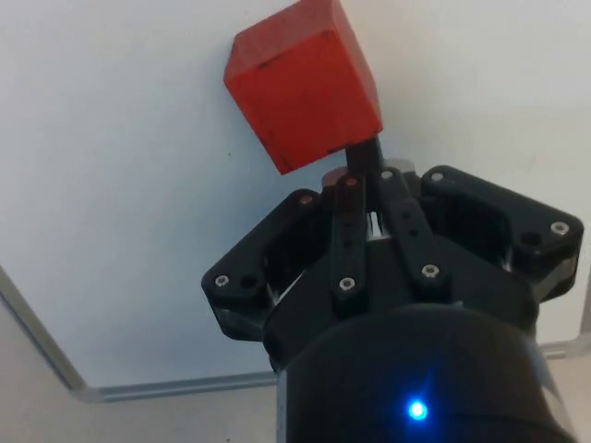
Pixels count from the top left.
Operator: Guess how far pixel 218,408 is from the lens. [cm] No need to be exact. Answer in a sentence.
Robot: Pixel 218,408 sits 47 cm from the camera.
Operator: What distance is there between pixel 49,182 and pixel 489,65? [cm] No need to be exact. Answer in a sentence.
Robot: The straight-line distance between pixel 49,182 and pixel 489,65 is 24 cm.
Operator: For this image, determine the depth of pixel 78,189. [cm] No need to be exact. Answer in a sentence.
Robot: Measured from the camera, pixel 78,189 is 32 cm away.
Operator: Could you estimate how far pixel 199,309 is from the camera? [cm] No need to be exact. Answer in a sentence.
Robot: In camera coordinates, pixel 199,309 has a depth of 39 cm.
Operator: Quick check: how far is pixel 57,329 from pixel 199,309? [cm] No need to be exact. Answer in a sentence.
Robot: Pixel 199,309 lies at a distance from pixel 57,329 of about 11 cm.
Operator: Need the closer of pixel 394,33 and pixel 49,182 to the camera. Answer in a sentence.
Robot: Of pixel 49,182 and pixel 394,33, the one nearer the lens is pixel 394,33.
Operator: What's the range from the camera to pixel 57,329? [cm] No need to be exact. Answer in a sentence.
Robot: From the viewpoint of this photo, pixel 57,329 is 41 cm away.
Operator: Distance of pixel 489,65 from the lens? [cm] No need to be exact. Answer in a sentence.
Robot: Seen from the camera, pixel 489,65 lies at a depth of 26 cm.
